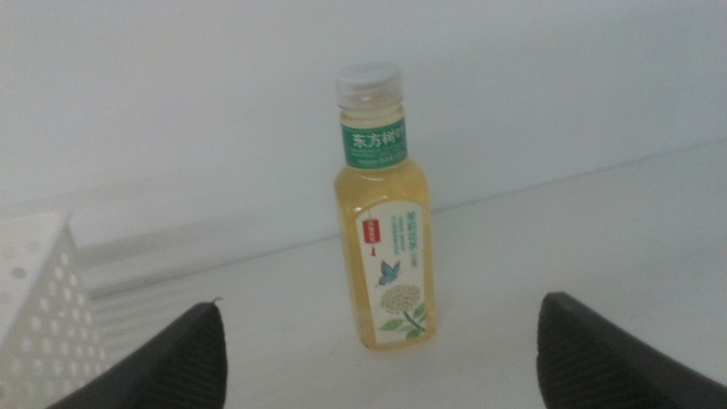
* **the perforated dustbin near x=34, y=307 distance from fingertips:** 25 cm.
* **the bottle near x=385, y=228 lateral displacement:** Right by 1 cm.
* **tool tip to the bottle near x=385, y=228 along axis:** 21 cm.
